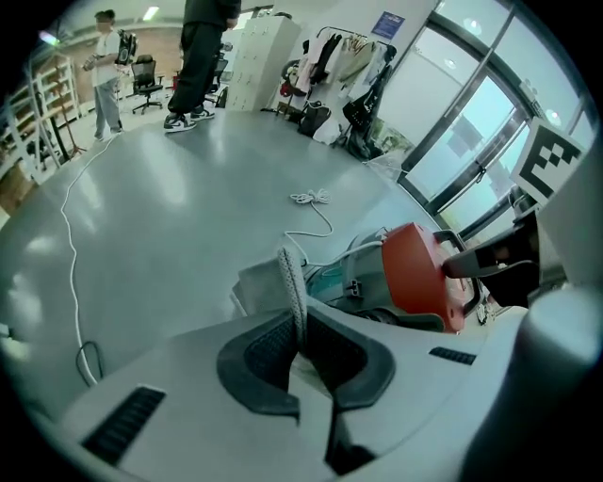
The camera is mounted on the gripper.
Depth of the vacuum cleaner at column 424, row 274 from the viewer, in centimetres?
13.0 cm
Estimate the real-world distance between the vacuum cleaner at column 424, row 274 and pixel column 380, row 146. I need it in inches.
103.4 in
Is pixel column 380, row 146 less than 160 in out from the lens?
yes
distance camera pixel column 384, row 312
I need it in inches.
5.4 in
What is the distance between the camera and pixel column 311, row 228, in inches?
27.3 in
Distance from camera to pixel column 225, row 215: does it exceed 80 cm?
no
